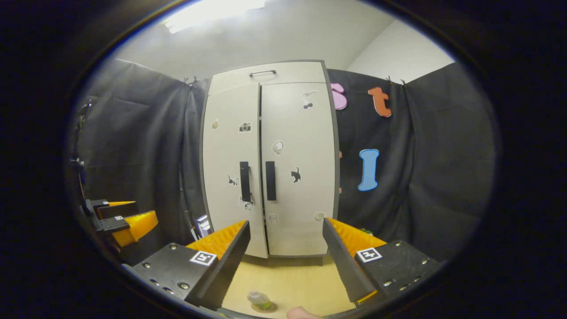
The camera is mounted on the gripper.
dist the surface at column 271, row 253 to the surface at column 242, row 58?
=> 2.476 m
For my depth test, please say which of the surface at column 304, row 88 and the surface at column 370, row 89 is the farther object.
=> the surface at column 370, row 89
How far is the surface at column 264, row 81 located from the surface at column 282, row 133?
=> 0.277 m
